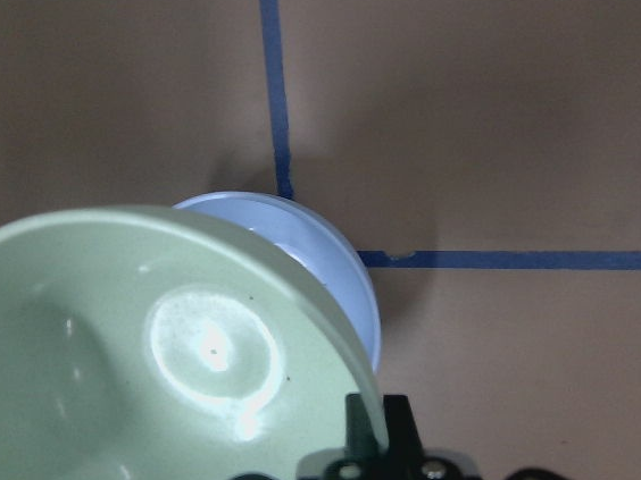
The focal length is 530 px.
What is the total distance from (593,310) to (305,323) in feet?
0.583

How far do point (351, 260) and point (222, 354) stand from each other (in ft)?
0.366

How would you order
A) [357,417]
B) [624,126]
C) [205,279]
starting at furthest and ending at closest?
[624,126], [205,279], [357,417]

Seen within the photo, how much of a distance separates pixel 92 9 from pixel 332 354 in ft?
0.810

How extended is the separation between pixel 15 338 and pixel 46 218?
0.176 feet

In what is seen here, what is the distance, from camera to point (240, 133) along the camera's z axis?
11.56 inches

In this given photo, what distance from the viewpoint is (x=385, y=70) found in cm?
26.5

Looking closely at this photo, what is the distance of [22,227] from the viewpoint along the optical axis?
13.0 cm

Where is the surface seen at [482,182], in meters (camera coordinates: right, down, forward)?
(0.083, -0.030, 0.267)

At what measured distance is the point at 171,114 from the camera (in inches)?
11.85

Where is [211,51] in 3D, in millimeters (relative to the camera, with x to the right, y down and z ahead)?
(-58, -101, 285)

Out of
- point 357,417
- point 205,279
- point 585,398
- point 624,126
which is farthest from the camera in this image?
point 585,398

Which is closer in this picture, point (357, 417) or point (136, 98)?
point (357, 417)

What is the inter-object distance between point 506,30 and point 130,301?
0.669 feet

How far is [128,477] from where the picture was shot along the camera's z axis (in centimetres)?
18.5

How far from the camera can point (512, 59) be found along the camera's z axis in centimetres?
24.9

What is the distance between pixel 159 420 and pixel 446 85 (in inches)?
7.77

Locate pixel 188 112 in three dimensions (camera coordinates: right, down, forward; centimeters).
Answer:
(-7.4, -7.1, 29.8)

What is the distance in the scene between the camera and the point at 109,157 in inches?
12.56

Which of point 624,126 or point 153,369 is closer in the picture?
point 153,369

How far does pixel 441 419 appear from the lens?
31.1 cm

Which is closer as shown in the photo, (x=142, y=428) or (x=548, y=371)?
(x=142, y=428)

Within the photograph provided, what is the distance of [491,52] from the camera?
0.821 ft
